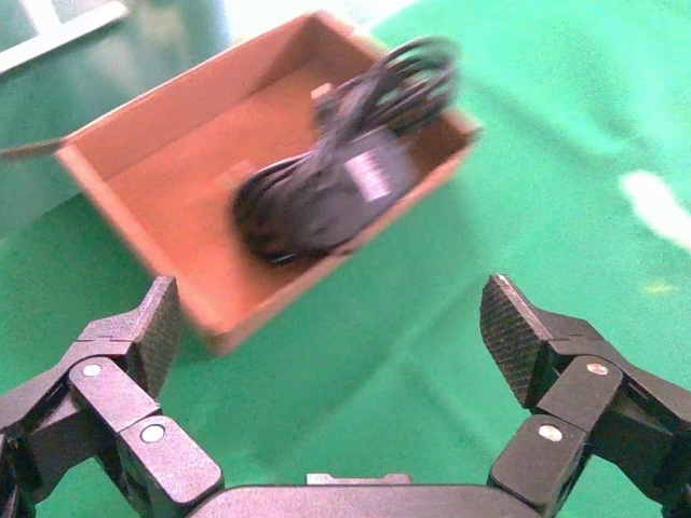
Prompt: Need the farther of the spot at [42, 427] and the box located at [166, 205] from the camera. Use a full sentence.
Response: In terms of distance to the camera, between the spot at [42, 427] and the box located at [166, 205] the larger belongs to the box located at [166, 205].

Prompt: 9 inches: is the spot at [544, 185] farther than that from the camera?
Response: yes

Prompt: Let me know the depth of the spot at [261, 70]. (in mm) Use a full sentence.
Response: The camera sees the spot at [261, 70] at a depth of 401 millimetres.

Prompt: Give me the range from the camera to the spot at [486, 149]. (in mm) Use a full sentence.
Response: The depth of the spot at [486, 149] is 418 millimetres.

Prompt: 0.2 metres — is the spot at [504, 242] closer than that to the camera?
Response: no

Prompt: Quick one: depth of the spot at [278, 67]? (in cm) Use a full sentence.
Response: The spot at [278, 67] has a depth from the camera of 41 centimetres.

